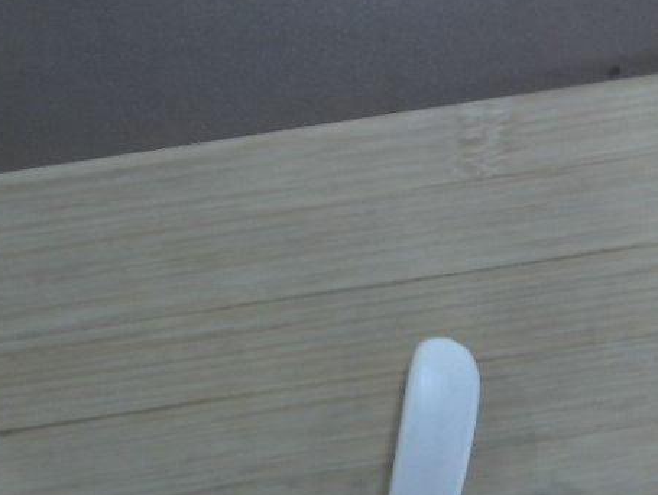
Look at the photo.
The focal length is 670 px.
Where along the depth axis is pixel [596, 346], counting from the camera?
a) 17.2 cm b) 83.2 cm c) 29.1 cm d) 49.2 cm
=> a
Check whether the distance from the camera to pixel [576, 479] exceeds 10 cm.
a) Yes b) No
=> a
So is pixel [73, 178] further from the camera than 40 cm, would you say?
a) No b) Yes
=> a
How far is pixel [506, 83] to pixel [162, 109]?
a) 5.4 cm b) 9.3 cm c) 3.1 cm
=> b
